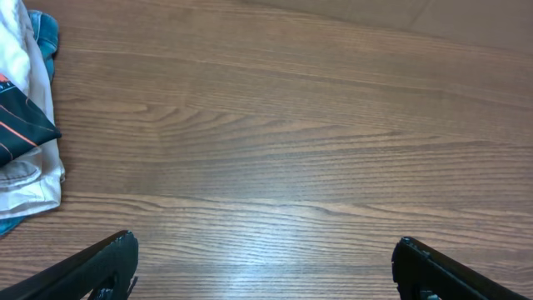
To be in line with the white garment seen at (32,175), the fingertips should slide 0.22 metres to the left.
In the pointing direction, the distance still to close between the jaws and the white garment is 0.14 metres.
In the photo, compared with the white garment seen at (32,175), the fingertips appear lower.
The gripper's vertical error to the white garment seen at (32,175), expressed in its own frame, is 0.06 metres down.
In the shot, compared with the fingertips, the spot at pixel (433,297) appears lower.
